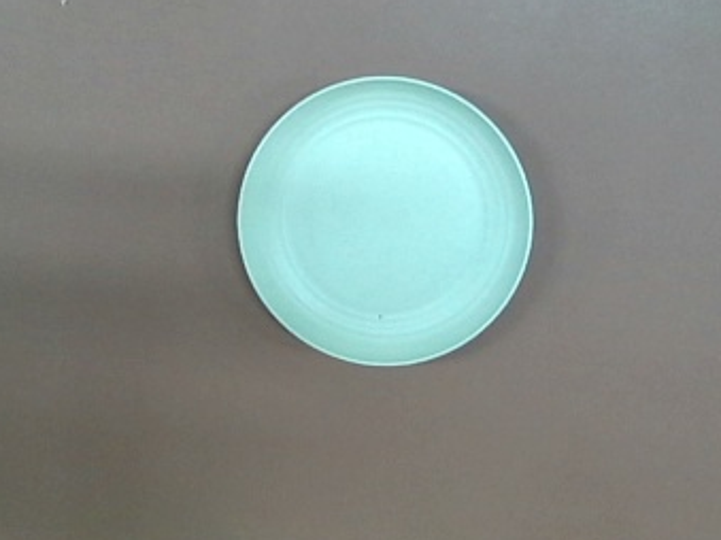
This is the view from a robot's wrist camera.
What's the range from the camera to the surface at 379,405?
I'd say 68.9 cm.
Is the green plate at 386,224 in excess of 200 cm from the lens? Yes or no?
no
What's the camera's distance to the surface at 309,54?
62.0 cm.
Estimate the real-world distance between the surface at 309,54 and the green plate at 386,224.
Around 14.2 cm, point to point.
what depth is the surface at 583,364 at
The camera is 66.6 cm from the surface at 583,364.
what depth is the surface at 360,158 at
I'd say 63.3 cm.
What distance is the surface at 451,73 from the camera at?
It's 61.6 cm away.
